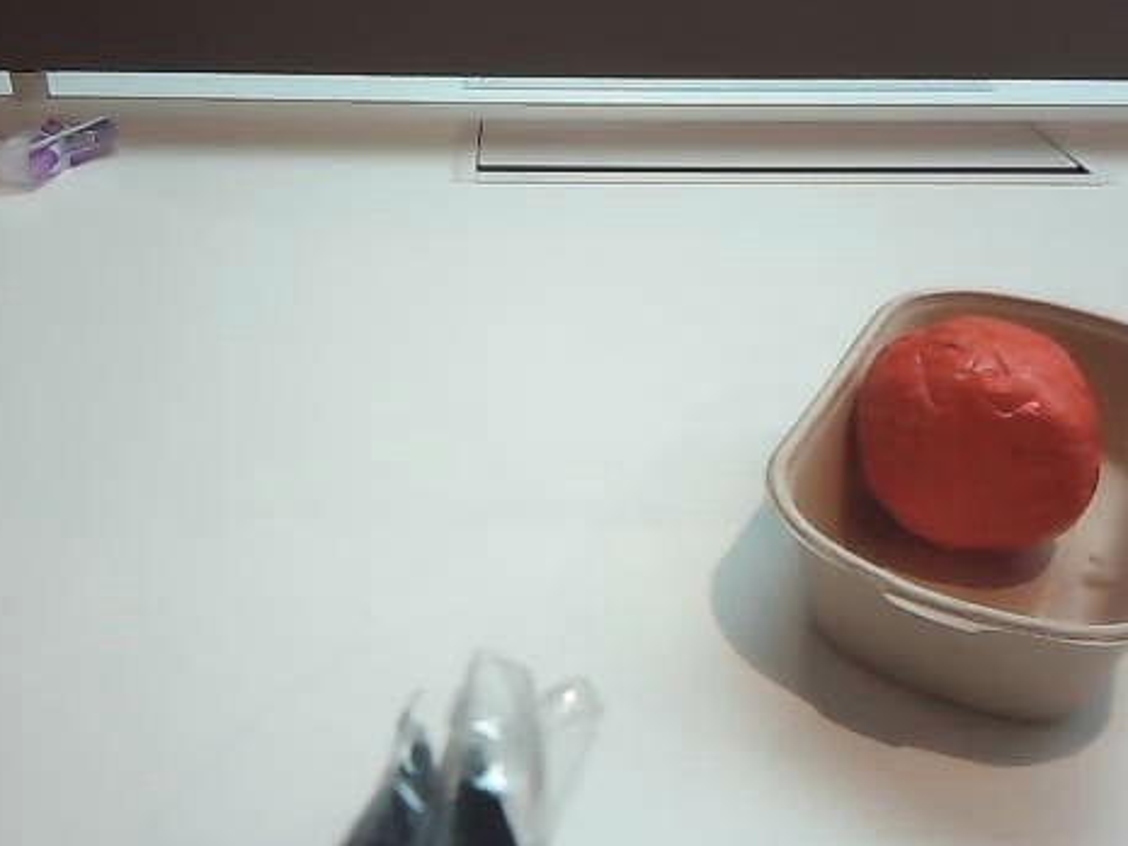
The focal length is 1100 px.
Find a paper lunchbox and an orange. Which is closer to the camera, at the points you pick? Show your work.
Paper lunchbox: at (915, 612), depth ≈ 27.3 cm
Orange: at (981, 430), depth ≈ 32.4 cm
Depths: 27.3 < 32.4
Answer: paper lunchbox
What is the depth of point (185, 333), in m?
0.491
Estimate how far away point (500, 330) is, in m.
0.498
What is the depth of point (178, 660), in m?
0.320
